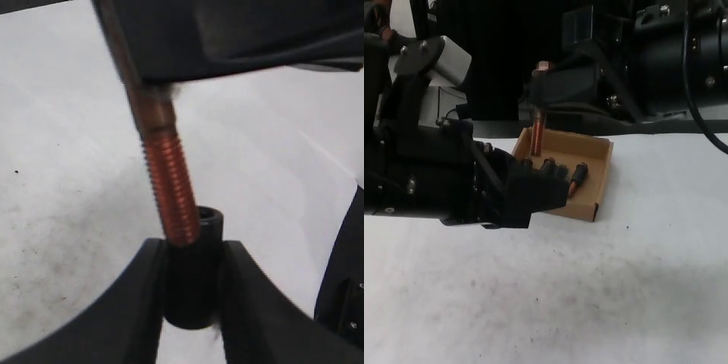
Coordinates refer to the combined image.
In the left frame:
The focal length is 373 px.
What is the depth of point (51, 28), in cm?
57.3
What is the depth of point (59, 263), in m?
0.363
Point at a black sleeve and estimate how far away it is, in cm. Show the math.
Position in the image: (194, 298)
Opposite edges: (189, 329), (199, 206)
Span in the image = √((199 - 189)² + (329 - 206)²) = 123 px
Actual span ≈ 3.6 cm
Depth = focal length × actual span / span in the image = 373 × 3.6 / 123 = 10.9 cm
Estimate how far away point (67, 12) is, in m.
0.616
